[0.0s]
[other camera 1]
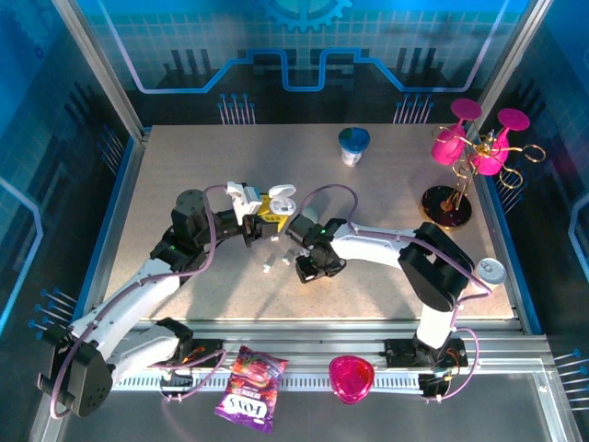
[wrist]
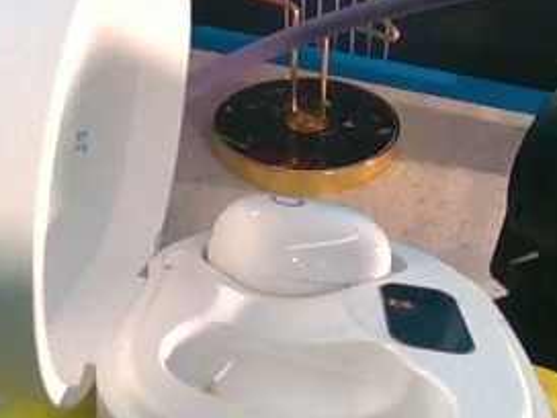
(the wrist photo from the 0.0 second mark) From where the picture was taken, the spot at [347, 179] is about 61.5 cm away.
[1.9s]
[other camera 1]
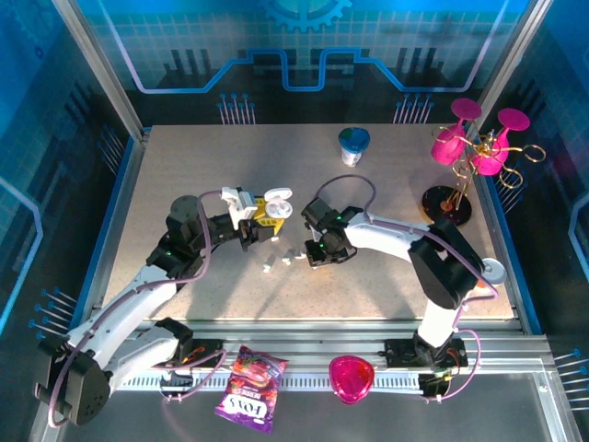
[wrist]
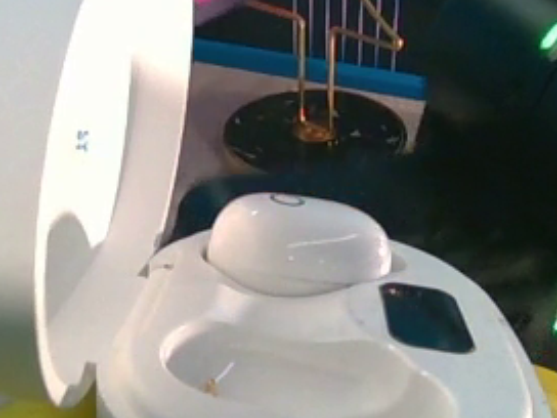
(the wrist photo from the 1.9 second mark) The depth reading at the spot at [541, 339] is 21.1 cm.
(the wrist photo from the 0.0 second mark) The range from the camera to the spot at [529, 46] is 74.0 cm.
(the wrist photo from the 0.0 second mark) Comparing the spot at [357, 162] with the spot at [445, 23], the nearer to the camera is the spot at [357, 162].
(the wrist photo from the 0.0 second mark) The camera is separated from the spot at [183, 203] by 60.5 cm.
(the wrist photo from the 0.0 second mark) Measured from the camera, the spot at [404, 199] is 61.0 cm away.
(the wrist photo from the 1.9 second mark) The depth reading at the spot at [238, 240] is 8.1 cm.
